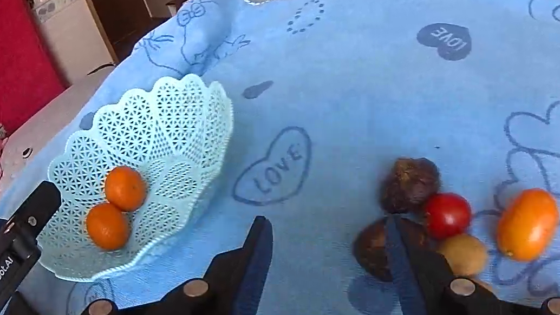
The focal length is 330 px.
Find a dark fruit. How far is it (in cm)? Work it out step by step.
Position in the image: (414, 178)
Endpoints: (409, 158), (409, 211)
Size in the image = 211 - 158 = 53 px
Actual size ~ 3.3 cm
Depth = focal length * actual size / size in the image = 330 * 3.3 / 53 = 20.5 cm
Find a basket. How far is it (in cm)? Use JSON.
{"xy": [170, 132], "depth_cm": 31.2}
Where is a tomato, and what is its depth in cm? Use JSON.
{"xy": [528, 222], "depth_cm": 14.9}
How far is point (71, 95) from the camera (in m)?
1.725
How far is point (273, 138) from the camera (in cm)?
28.8
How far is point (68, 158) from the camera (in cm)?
26.4
